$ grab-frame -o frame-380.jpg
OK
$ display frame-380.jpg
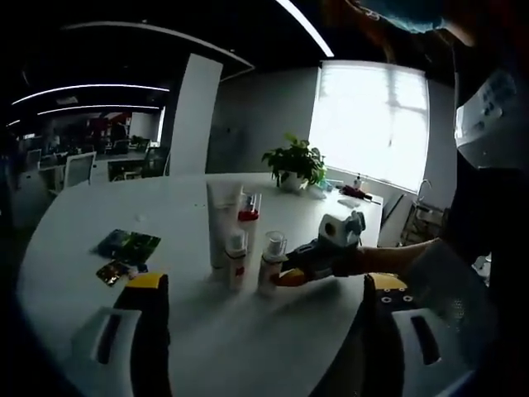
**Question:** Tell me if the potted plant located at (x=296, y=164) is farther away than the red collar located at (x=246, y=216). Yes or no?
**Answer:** Yes.

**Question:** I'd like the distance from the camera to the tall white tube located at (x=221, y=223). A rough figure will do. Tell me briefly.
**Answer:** 260 mm.

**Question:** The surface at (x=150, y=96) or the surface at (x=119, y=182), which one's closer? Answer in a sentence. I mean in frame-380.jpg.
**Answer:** The surface at (x=119, y=182) is closer to the camera.

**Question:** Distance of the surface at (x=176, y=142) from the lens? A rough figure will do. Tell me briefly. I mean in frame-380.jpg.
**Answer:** Somewhere near 2447 mm.

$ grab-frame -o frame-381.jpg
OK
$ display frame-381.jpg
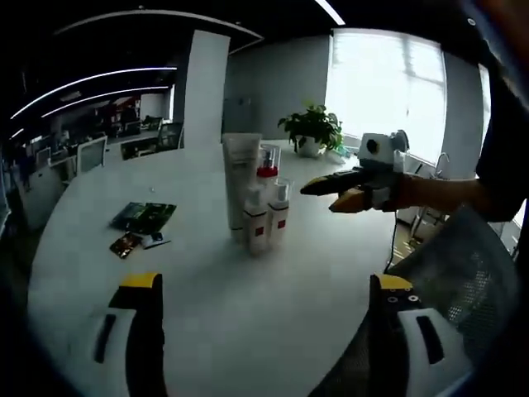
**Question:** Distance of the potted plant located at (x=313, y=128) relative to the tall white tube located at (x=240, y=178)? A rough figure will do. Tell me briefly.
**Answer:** 838 mm

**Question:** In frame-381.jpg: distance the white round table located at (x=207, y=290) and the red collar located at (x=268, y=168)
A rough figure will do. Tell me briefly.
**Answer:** 206 mm or so.

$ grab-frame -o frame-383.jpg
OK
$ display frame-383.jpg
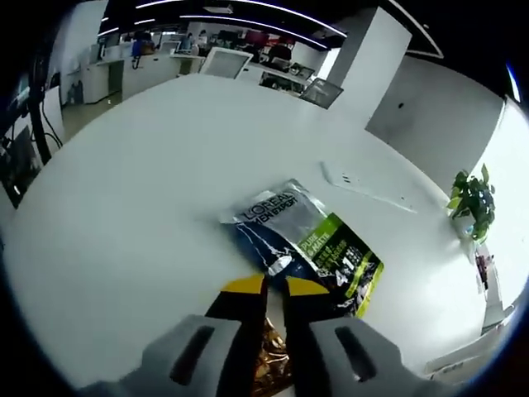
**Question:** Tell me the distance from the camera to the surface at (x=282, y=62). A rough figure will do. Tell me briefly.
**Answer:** 2442 mm or so.

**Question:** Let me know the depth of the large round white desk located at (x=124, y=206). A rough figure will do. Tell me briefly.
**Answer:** 113 mm or so.

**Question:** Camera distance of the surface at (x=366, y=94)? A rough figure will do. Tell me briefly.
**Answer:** About 1949 mm.

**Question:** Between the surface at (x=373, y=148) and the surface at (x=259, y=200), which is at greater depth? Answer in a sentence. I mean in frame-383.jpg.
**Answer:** The surface at (x=373, y=148) is the farther one.

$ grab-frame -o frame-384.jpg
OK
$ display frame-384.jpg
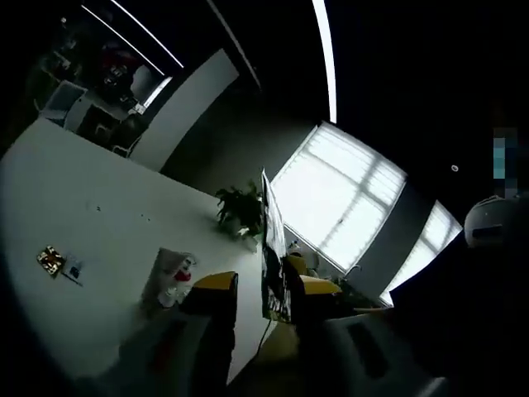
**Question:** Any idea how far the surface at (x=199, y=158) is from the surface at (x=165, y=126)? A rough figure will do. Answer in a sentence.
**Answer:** The distance is about 1024 mm.

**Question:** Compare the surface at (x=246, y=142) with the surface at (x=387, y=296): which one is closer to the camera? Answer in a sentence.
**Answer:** The surface at (x=387, y=296) is closest.

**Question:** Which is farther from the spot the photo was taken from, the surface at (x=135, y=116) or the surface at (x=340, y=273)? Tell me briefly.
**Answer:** Looks like the surface at (x=340, y=273).

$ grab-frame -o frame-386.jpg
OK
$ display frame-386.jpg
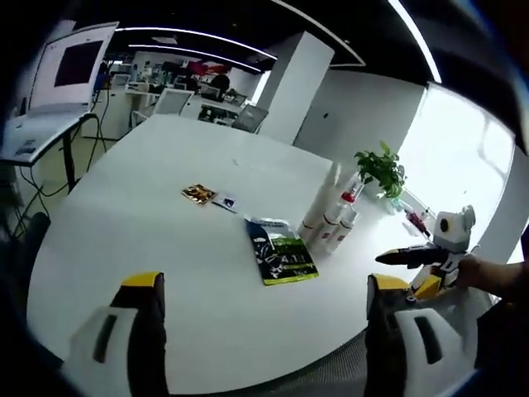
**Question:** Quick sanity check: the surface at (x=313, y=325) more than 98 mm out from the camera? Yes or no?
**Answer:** Yes.

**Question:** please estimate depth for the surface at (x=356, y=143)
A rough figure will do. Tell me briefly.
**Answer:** Looks like 2617 mm.

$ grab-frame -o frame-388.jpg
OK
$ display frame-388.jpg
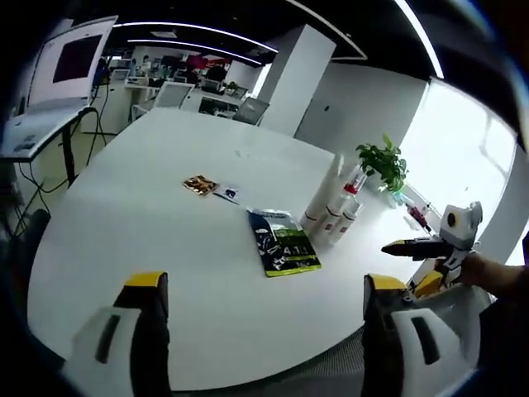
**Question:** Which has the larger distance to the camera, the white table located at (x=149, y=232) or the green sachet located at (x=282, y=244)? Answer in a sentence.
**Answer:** I'd go with the green sachet.

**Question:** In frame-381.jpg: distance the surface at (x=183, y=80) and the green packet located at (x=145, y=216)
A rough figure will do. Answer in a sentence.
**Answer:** The distance is about 2895 mm.

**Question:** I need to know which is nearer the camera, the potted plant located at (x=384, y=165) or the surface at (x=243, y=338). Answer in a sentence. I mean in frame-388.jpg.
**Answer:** The surface at (x=243, y=338) is the nearer one.

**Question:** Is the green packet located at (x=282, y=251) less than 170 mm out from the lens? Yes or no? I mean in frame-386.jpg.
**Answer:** No.

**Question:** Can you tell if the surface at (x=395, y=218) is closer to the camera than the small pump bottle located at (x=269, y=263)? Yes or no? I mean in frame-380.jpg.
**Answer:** No.

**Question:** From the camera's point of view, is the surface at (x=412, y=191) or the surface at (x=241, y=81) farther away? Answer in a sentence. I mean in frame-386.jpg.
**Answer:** The farther one is the surface at (x=241, y=81).

